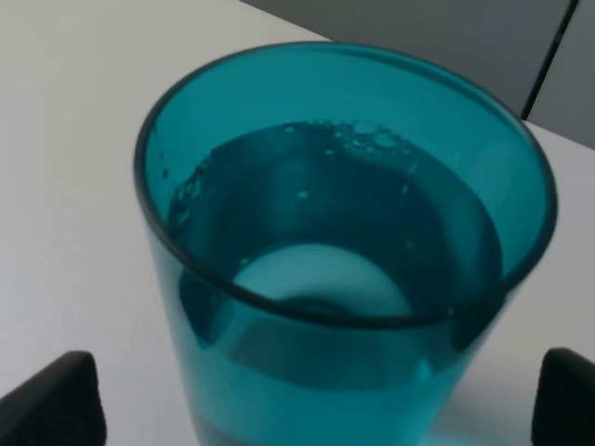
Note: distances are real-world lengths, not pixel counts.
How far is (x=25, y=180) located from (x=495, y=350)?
7.66 inches

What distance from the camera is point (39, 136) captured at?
0.25 m

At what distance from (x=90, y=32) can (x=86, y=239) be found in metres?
0.14

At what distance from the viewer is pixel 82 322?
197 millimetres

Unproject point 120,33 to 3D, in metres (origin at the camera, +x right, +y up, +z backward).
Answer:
(-0.094, 0.100, -0.300)

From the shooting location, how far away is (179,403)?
182 mm

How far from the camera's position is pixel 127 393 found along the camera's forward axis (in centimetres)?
18.2

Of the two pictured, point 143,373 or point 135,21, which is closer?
point 143,373

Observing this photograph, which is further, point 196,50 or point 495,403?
point 196,50

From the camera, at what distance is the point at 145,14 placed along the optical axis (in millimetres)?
312

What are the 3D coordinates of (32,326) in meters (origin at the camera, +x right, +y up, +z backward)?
(-0.091, -0.035, -0.194)

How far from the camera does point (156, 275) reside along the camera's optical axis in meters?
0.20

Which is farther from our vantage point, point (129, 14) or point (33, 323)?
point (129, 14)

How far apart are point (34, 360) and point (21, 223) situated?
60 mm

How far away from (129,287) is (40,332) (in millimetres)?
32

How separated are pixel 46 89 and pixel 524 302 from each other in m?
0.23

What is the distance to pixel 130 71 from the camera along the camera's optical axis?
282 millimetres

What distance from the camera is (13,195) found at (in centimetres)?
22.9

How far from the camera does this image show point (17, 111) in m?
0.26

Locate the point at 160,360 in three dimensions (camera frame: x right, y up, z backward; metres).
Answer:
(-0.046, -0.046, -0.190)
